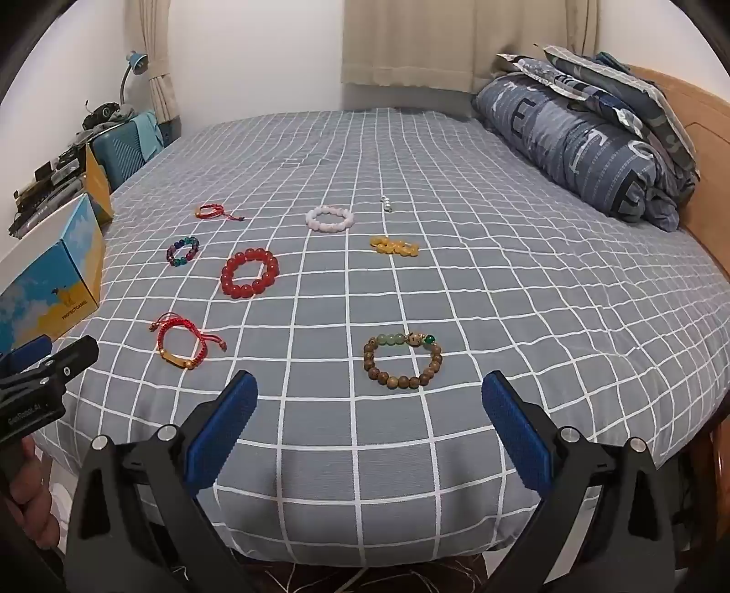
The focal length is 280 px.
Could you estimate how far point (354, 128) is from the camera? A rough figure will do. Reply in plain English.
From the viewpoint of this photo, point (354, 128) is 90 centimetres away.

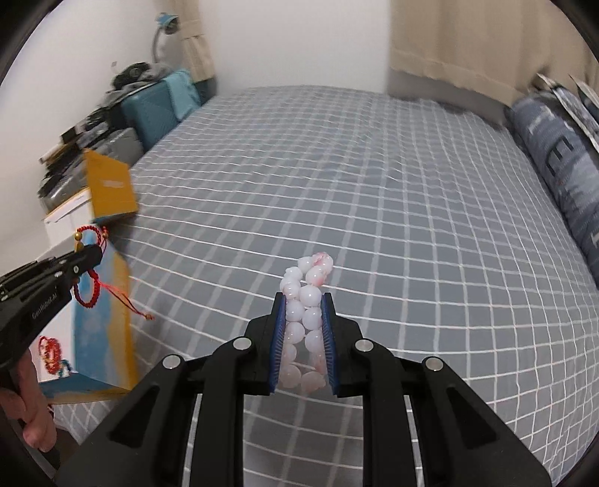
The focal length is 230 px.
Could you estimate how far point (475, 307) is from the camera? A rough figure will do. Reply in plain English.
From the viewpoint of this photo, point (475, 307) is 26 centimetres away.

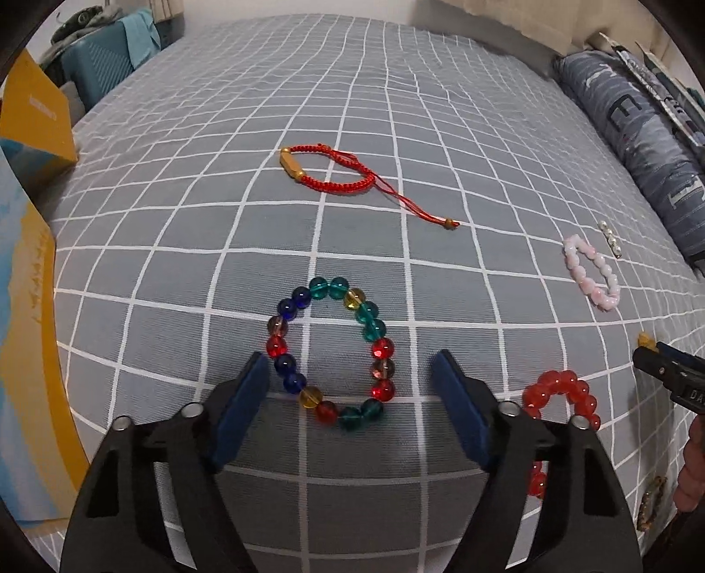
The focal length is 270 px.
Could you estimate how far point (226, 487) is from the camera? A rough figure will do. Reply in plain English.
From the viewpoint of this photo, point (226, 487) is 8 centimetres away.

